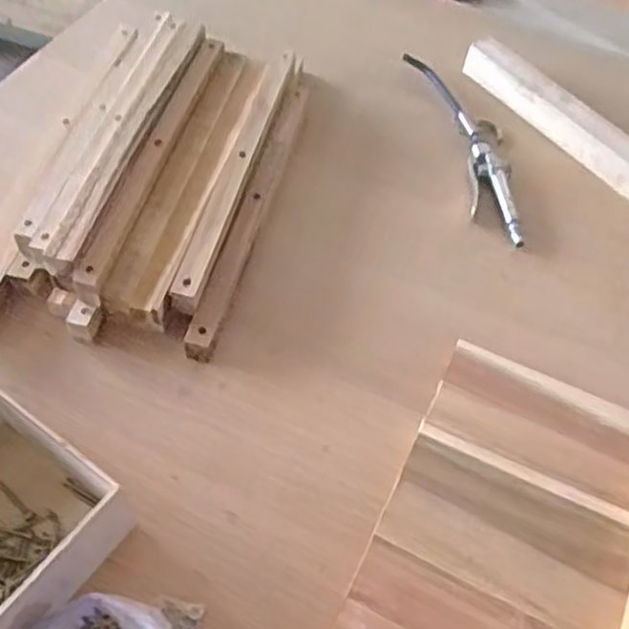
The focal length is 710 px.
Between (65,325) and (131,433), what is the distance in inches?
4.40

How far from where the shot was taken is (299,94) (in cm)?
75.9

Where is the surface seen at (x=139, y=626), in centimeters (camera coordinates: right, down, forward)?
(-10.3, 18.4, 40.9)

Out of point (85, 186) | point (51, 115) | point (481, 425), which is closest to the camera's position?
point (481, 425)

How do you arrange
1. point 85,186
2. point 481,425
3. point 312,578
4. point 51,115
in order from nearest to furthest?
point 312,578, point 481,425, point 85,186, point 51,115

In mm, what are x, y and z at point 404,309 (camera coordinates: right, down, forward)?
(79, -4, 630)

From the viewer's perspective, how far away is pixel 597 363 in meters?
0.605

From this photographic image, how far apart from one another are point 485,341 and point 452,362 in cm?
4.4

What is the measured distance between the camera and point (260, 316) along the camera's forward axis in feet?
1.995

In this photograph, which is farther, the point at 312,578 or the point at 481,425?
the point at 481,425

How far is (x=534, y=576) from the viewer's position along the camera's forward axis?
48.7 centimetres

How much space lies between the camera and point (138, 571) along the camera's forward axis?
0.475 m

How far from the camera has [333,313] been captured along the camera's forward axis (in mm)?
623

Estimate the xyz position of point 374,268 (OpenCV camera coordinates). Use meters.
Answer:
(0.055, -0.042, 0.655)

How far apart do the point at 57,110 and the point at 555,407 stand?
54.6 cm

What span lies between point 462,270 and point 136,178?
304 millimetres

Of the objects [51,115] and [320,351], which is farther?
[51,115]

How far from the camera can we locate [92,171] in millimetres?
613

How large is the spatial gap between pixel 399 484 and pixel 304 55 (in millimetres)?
520

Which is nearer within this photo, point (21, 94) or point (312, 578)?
point (312, 578)

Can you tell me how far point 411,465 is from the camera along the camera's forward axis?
20.48 inches

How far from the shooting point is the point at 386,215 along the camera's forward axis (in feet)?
2.269

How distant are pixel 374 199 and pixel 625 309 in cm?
25.1
